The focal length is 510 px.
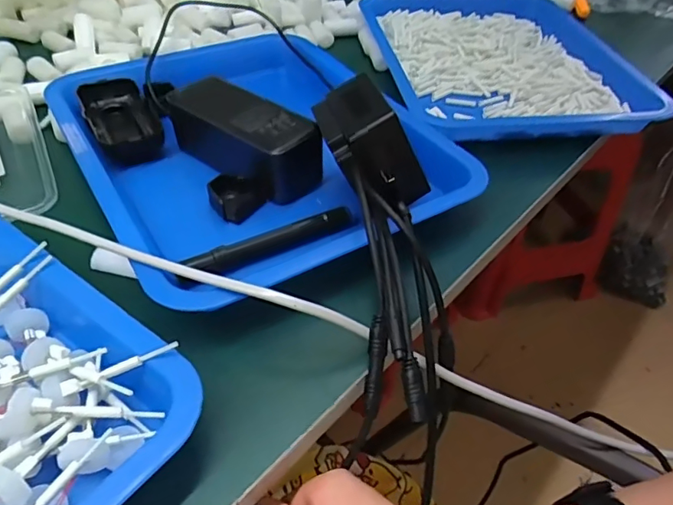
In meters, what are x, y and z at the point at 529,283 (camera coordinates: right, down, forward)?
(0.499, 0.079, 1.297)

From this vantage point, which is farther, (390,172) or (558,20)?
(558,20)

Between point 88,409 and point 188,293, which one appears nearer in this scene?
point 88,409

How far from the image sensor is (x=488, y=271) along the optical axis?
1.208 meters

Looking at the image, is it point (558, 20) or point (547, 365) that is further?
point (547, 365)

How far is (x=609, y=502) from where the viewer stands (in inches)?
9.65

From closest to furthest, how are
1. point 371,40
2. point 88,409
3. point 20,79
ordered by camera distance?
point 88,409, point 20,79, point 371,40

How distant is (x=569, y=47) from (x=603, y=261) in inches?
34.60

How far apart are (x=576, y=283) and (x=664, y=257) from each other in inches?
9.94

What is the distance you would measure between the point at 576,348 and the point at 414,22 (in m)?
0.878

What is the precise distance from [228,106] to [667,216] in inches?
49.54

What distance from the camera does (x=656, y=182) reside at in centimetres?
123.9

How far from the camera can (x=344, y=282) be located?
0.366 m

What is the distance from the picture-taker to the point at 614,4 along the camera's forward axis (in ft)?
2.443

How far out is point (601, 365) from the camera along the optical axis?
3.875ft

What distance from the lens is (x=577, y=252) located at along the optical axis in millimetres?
1289

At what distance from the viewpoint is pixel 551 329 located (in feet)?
3.871

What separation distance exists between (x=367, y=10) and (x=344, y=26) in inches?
1.31

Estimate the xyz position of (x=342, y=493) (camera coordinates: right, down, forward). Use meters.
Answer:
(0.003, 0.122, 0.254)

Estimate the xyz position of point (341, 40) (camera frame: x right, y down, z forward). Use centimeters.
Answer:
(0.7, -25.7, 63.0)

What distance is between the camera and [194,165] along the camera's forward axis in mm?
439

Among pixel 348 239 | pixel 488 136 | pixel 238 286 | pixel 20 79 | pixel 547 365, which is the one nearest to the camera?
pixel 238 286

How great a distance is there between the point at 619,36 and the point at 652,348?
968mm
